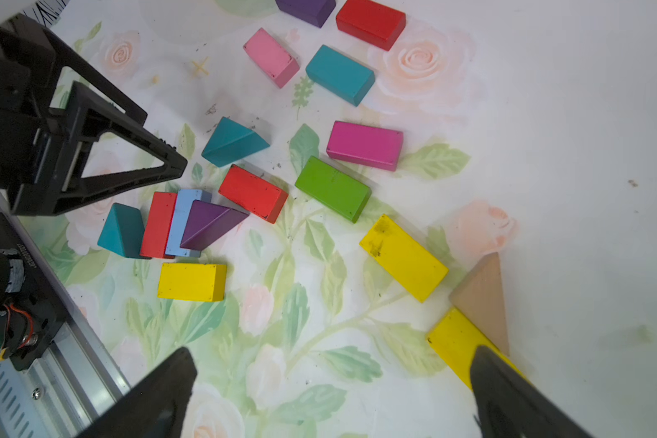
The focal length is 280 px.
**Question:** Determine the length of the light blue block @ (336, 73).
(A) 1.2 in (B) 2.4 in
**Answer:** (B)

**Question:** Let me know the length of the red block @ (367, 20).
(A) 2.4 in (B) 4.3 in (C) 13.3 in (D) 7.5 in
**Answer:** (A)

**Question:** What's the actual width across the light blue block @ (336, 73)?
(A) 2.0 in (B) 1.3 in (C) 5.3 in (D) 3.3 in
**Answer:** (B)

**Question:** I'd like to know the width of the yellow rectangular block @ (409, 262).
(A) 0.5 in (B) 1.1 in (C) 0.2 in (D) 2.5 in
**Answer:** (B)

